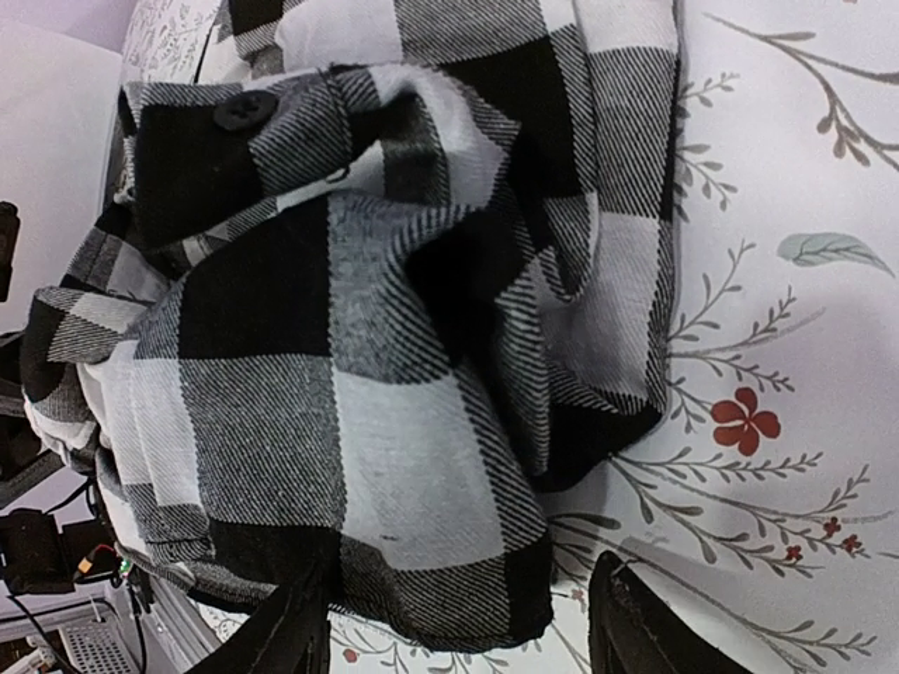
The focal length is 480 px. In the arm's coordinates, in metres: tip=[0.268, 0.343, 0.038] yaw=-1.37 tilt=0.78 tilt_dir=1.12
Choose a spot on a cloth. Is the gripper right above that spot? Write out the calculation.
Cloth: pixel (363, 319)
Going straight down, the gripper lands at: (458, 579)
Offset right in the image ~ -0.005 m
Offset up in the image ~ 0.055 m
Image right, in the arm's axes = (cos(yaw), sin(yaw)) = (cos(-1.37), sin(-1.37)) = (0.199, -0.980)
Image up, in the arm's axes = (-sin(yaw), cos(yaw)) = (0.980, 0.199)
Move = offset right * image right + offset up * image up = -0.005 * (0.199, -0.980) + 0.055 * (0.980, 0.199) = (0.053, 0.016) m
Target = tip + move = (0.268, 0.343) + (0.053, 0.016) = (0.321, 0.359) m
Length of the move = sqrt(0.053**2 + 0.016**2) = 0.055 m
Lined up (within 0.02 m)? 0.055 >= 0.02, so no
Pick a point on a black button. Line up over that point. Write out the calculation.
Black button: pixel (245, 111)
Going straight down, the gripper lands at: (458, 579)
Offset right in the image ~ -0.019 m
Offset up in the image ~ 0.095 m
Image right, in the arm's axes = (cos(yaw), sin(yaw)) = (cos(-1.37), sin(-1.37)) = (0.199, -0.980)
Image up, in the arm's axes = (-sin(yaw), cos(yaw)) = (0.980, 0.199)
Move = offset right * image right + offset up * image up = -0.019 * (0.199, -0.980) + 0.095 * (0.980, 0.199) = (0.089, 0.038) m
Target = tip + move = (0.268, 0.343) + (0.089, 0.038) = (0.357, 0.381) m
Length of the move = sqrt(0.089**2 + 0.038**2) = 0.097 m
Already lined up (within 0.02 m)? 0.097 >= 0.02, so no
